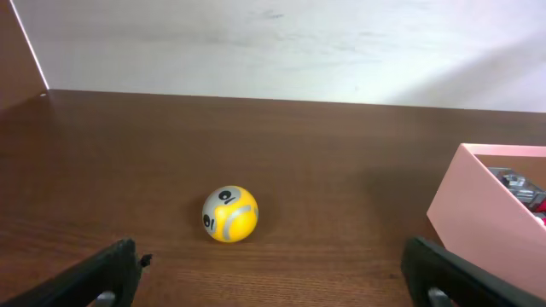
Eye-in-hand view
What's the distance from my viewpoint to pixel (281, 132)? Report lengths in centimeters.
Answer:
49.9 centimetres
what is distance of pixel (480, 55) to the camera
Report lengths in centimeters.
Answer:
54.7 centimetres
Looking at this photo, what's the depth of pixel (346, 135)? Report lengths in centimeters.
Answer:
49.9 centimetres
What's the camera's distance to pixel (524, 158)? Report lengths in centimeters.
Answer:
28.6 centimetres
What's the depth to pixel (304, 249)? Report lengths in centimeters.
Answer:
29.4 centimetres
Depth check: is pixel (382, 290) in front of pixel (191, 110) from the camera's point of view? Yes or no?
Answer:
yes
